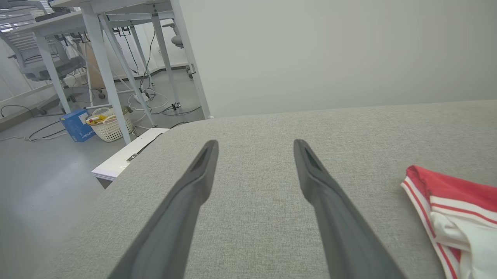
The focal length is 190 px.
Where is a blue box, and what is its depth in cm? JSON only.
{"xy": [80, 131], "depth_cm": 141.2}
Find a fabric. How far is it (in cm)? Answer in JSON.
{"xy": [454, 202], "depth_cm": 18.1}
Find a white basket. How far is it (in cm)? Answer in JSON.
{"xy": [107, 131], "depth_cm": 129.4}
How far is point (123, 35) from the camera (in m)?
2.129
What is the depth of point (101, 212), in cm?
28.7
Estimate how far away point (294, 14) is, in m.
0.543
